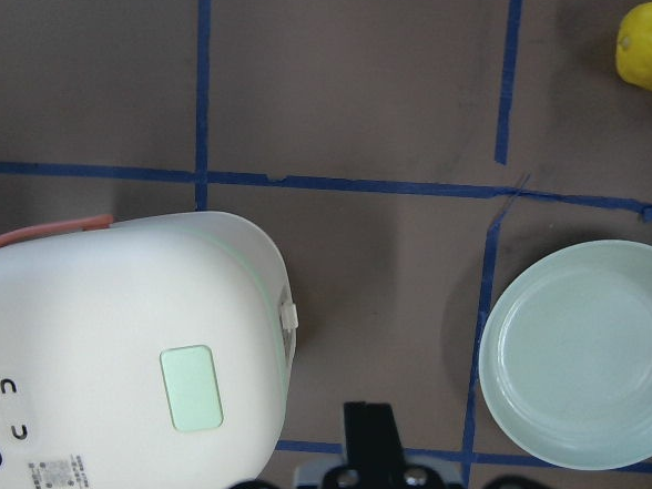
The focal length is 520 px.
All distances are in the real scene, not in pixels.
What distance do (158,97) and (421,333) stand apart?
296mm

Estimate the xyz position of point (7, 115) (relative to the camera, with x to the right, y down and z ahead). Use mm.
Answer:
(-264, -107, 428)

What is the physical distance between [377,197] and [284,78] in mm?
123

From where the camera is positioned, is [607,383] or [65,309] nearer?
[65,309]

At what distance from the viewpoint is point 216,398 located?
0.261m

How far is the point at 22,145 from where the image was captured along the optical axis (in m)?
0.431

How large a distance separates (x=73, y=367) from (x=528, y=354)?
0.350 metres

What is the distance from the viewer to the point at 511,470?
0.463 m

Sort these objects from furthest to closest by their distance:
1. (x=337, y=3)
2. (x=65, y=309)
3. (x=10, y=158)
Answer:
1. (x=10, y=158)
2. (x=337, y=3)
3. (x=65, y=309)

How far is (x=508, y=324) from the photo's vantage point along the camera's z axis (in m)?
0.430

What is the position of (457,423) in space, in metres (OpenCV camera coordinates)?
(0.117, 0.159, 0.458)

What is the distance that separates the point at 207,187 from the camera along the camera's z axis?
1.418 feet

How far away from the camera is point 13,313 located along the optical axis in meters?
0.253

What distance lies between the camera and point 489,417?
45.6cm

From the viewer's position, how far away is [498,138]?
41.9cm

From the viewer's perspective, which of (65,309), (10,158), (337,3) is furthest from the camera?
(10,158)

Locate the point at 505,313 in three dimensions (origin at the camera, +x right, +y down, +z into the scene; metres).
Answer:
(0.148, 0.057, 0.426)

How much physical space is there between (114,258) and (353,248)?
0.723 feet

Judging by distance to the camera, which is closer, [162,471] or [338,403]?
[162,471]

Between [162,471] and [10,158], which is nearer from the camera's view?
[162,471]

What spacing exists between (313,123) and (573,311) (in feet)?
0.877

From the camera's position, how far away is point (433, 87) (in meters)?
0.414

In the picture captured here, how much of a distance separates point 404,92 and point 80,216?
0.290m
